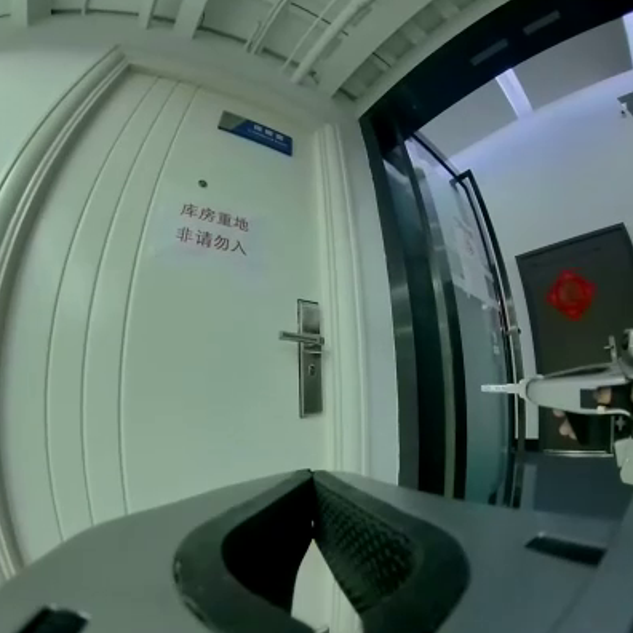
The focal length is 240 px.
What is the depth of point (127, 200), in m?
0.46
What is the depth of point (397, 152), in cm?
107.5
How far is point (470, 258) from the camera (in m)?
1.18
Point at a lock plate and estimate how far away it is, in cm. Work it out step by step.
Location: (309, 357)
Edge pixels: (298, 299), (312, 415)
Span in pixels = √((312 - 298)² + (415 - 299)²) = 117 px
Real span ≈ 34.3 cm
Distance = focal length · real span / span in pixels = 240 · 34.3 / 117 = 70.4 cm
